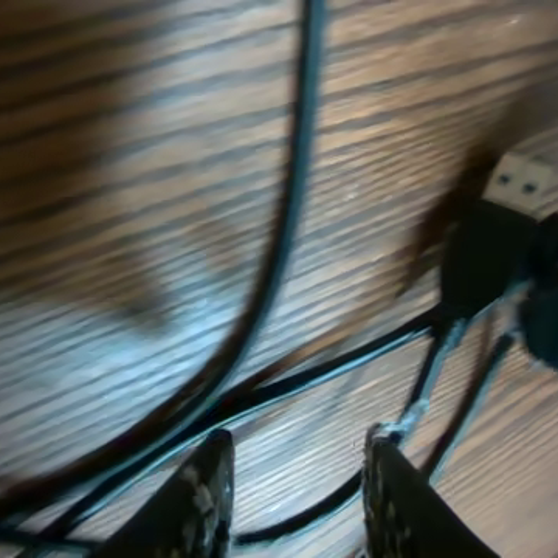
How long is it, the plug at (x=493, y=234)? Report lengths in centimetres. Answer in JSON.
Answer: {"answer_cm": 4.1}
What's the actual width across the plug at (x=493, y=234)? Report lengths in centimetres. Answer in JSON.
Answer: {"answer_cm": 1.7}
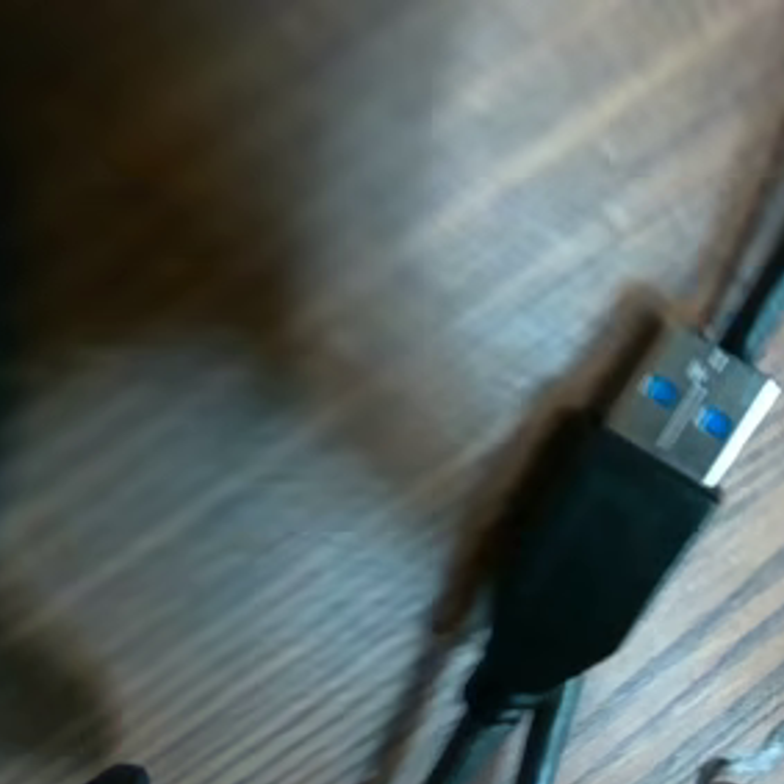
What's the actual width across the USB plug at (x=608, y=513)? Report lengths in centimetres. Answer in JSON.
Answer: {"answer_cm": 1.8}
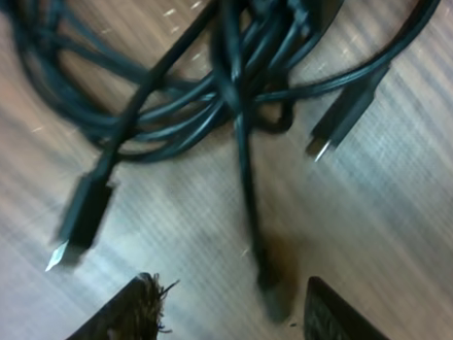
What's the actual width across the black USB plug at (x=338, y=121)? Report lengths in centimetres. Answer in JSON.
Answer: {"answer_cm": 1.1}
